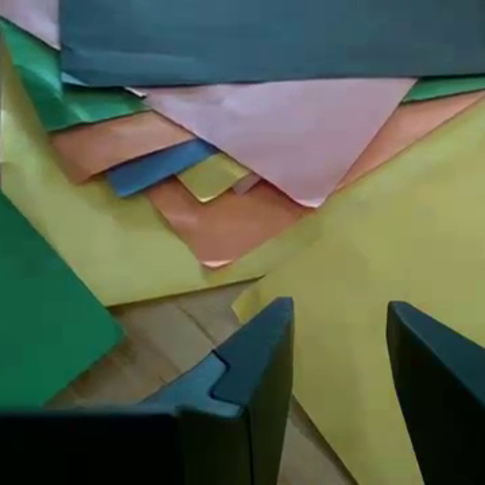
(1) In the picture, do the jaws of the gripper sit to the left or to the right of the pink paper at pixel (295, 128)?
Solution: Right
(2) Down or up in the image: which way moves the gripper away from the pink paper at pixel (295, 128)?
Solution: Down
